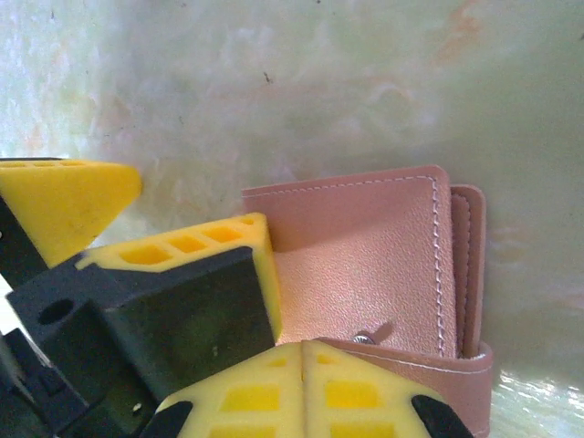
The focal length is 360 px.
Q: For this image, determine the depth of pixel [179, 195]. In mm, please.
A: approximately 170 millimetres
Q: How far is pixel [497, 117] from where the picture was taken? In mm, please.
A: approximately 91 millimetres
Q: Measure the straight-line distance from pixel [497, 117] to pixel [318, 67]. In mm, please.
A: approximately 58 millimetres
Q: Is pixel [369, 34] less than 300 millimetres from the camera? Reply YES or NO.
A: YES
Q: is pixel [546, 352] closer than 190 millimetres to the camera
Reply YES or NO.
A: YES
